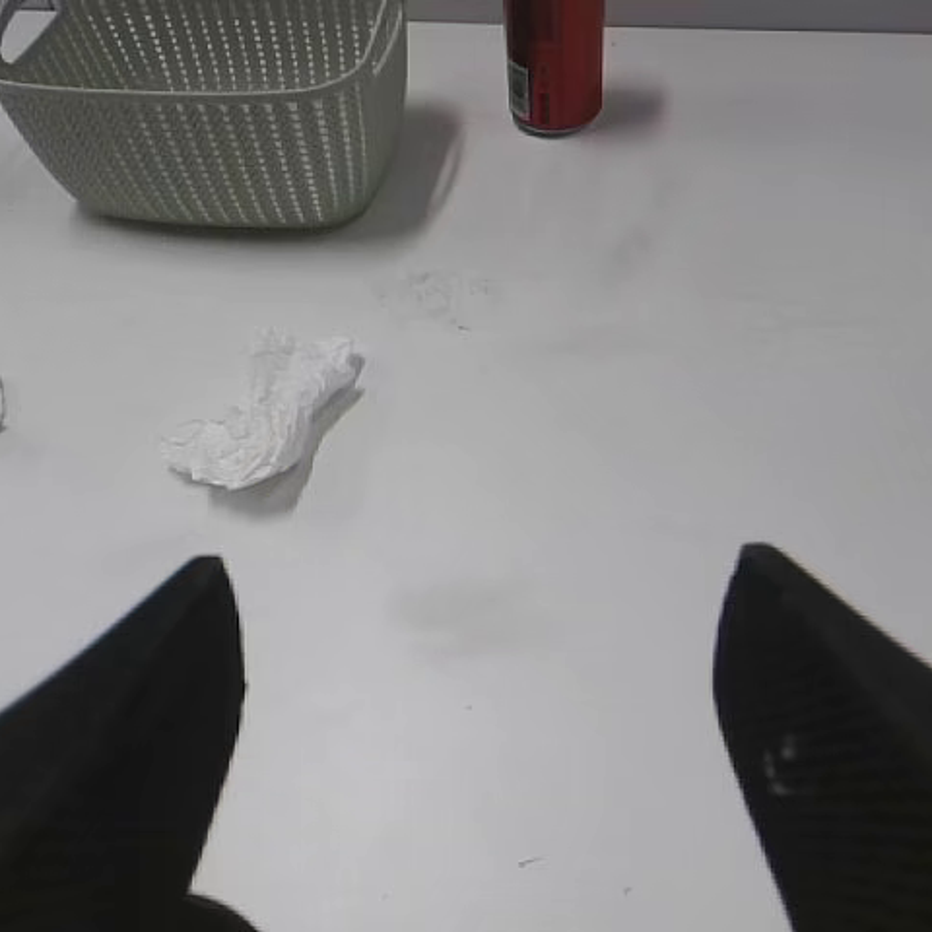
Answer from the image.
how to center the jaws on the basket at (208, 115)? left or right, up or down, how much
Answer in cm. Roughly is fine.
left: 12 and up: 2
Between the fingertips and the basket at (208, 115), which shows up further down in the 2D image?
the fingertips
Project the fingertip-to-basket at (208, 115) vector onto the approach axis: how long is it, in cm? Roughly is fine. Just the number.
37
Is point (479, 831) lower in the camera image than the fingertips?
yes
